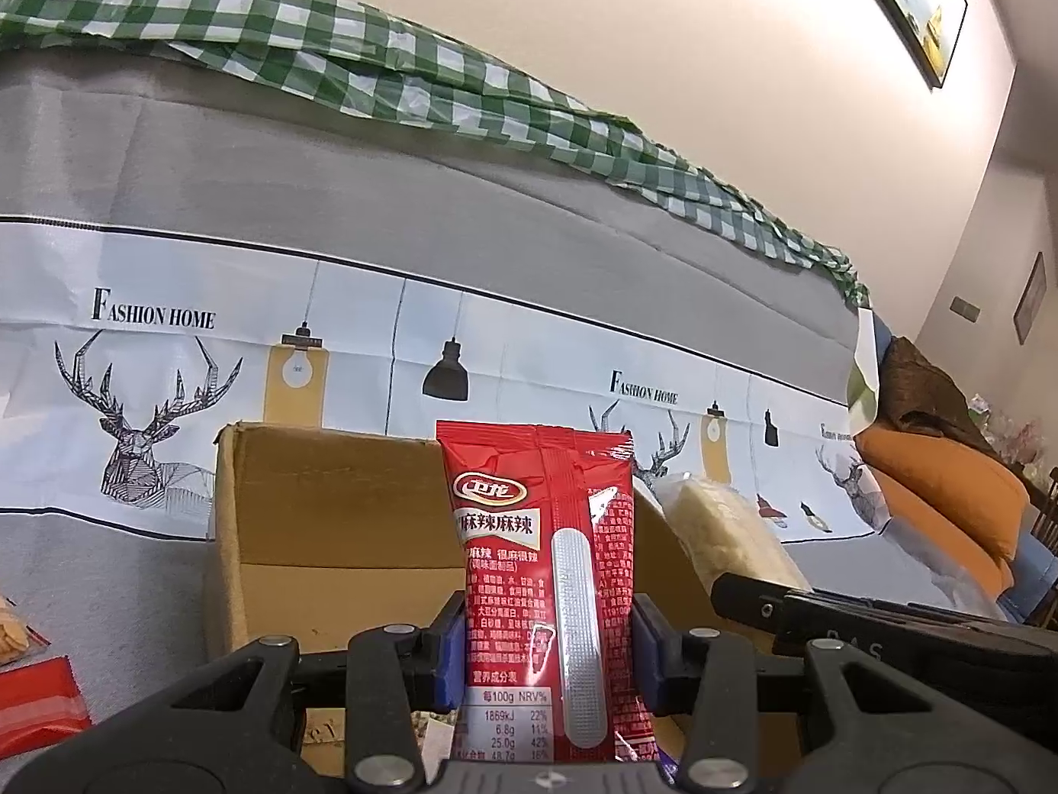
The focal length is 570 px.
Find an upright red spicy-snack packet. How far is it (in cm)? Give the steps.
Pixel: (545, 570)
Edge pixels: (466, 594), (632, 586)
Size in the image = √((632 - 466)² + (594 - 586)²) = 166 px
Real size ≈ 4.1 cm
Depth = focal length × real size / size in the image = 570 × 4.1 / 166 = 14.1 cm
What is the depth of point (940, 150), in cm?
126.8
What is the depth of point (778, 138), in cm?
90.2
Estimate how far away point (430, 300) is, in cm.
58.5
